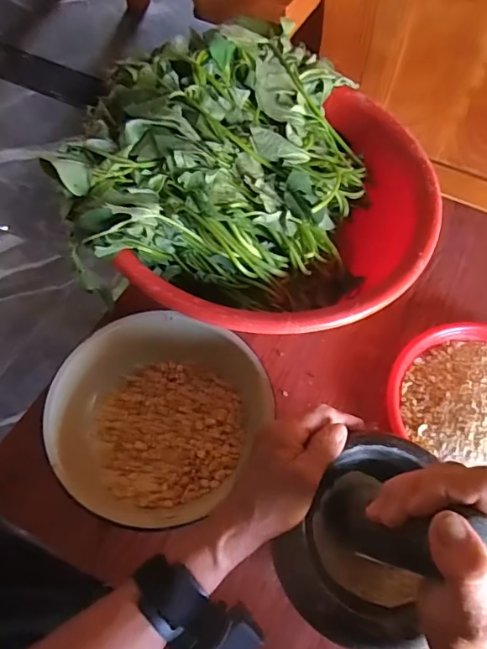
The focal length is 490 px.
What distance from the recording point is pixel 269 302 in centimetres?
46.8

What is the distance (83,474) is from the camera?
40.6 centimetres

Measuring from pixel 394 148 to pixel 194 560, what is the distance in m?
0.449

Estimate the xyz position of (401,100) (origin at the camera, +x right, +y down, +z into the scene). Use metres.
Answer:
(0.257, -0.365, 0.794)

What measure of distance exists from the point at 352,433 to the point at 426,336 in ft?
0.646

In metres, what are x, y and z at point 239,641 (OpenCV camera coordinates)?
(-0.003, 0.211, 0.324)

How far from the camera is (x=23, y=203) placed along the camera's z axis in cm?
117.8

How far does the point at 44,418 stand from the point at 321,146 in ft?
1.301

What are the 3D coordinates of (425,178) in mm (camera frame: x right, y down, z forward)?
(188, -151, 504)

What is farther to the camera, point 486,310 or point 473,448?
point 486,310

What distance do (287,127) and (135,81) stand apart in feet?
0.523

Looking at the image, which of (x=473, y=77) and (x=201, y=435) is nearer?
(x=201, y=435)

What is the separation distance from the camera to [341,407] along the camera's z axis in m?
0.494

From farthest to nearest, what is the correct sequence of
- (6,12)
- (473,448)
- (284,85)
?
(6,12) → (284,85) → (473,448)

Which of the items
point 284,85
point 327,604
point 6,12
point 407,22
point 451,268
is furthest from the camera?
point 6,12

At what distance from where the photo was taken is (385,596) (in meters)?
0.362

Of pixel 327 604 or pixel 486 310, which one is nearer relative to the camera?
pixel 327 604

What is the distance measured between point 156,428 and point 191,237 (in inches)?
7.14

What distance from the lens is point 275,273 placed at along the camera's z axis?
46.9cm

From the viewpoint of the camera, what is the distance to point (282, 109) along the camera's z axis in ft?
1.661

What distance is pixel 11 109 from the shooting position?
1.228 m

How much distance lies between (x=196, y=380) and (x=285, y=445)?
0.154 m

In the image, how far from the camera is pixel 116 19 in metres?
1.533
